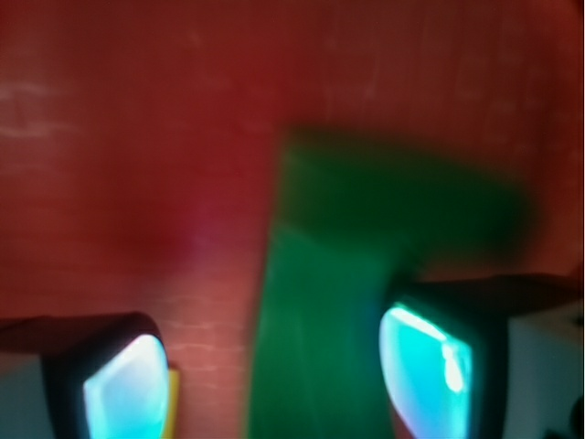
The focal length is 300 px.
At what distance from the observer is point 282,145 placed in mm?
69

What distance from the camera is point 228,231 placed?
7.6cm

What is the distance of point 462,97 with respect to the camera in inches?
2.64

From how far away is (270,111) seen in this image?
66 millimetres

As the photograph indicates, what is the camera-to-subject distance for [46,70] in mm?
60

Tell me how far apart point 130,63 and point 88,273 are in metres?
0.053

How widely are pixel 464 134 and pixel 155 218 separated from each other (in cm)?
7.8

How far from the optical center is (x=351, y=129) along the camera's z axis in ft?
0.224

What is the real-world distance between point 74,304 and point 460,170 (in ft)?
0.354

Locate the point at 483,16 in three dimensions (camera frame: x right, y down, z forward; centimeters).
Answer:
(4.6, -4.6, 6.1)

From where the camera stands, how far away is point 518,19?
61 millimetres

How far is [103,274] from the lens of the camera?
0.078 metres

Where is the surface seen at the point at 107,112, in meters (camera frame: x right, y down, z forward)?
(-0.038, -0.025, 0.064)

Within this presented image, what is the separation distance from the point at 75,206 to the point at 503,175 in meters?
0.108

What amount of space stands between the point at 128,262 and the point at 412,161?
0.076 m

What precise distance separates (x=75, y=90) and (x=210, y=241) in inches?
1.80

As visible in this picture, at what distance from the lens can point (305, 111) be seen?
0.067 m

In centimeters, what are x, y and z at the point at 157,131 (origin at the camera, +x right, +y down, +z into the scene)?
(-2.7, -2.1, 6.7)
